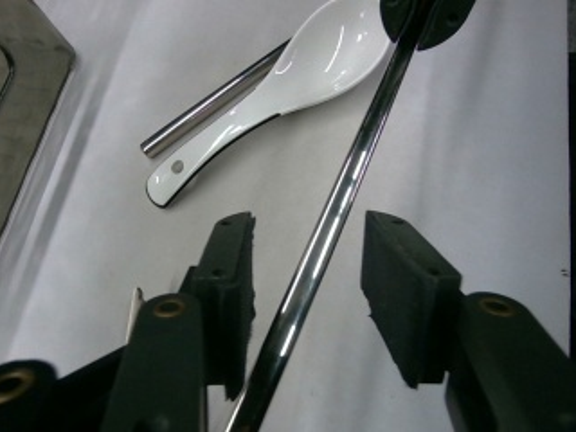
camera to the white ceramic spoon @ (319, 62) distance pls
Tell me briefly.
About 17.9 cm.
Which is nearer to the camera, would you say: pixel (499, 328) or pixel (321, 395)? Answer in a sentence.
I'd say pixel (499, 328).
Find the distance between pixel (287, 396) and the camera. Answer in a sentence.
It's about 14.9 cm away.
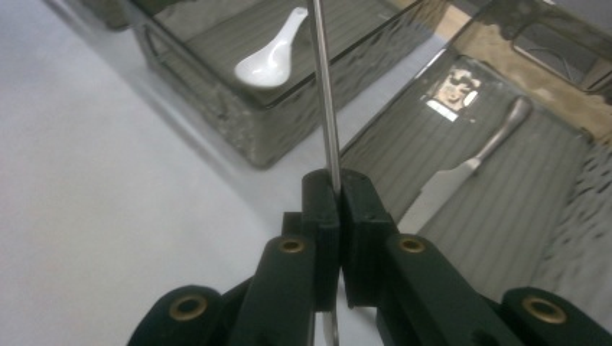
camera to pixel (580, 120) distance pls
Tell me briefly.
About 29.8 cm.
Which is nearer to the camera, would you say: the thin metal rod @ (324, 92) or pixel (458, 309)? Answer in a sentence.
I'd say pixel (458, 309).
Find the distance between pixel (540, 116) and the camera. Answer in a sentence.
It's about 30.4 cm away.
